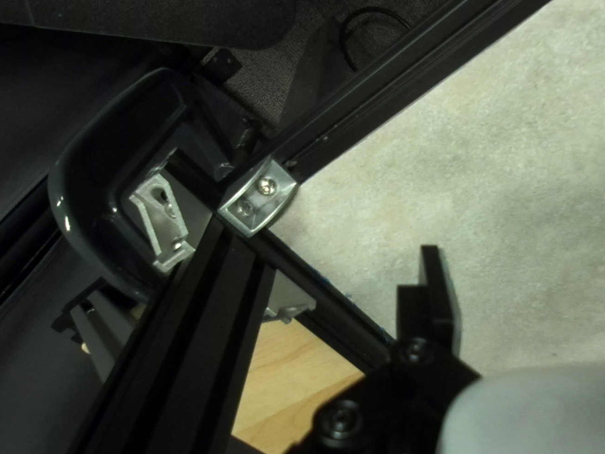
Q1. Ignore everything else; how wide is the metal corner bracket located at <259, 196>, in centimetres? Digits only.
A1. 2.0

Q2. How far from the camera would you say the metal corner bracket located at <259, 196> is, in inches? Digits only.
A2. 8.9

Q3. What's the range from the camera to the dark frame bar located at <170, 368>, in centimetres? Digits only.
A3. 16.2

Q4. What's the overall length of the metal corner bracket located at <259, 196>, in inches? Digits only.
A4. 1.4

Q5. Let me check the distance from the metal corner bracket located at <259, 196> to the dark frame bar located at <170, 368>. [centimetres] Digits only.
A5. 9.2

